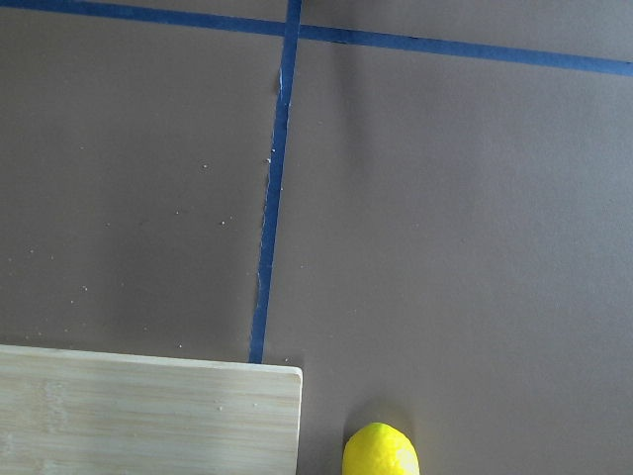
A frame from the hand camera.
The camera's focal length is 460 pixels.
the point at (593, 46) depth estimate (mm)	339
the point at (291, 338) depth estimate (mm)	340
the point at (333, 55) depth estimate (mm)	337
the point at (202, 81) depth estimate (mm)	336
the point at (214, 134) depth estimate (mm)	337
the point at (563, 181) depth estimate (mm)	340
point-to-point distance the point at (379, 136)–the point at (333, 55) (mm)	68
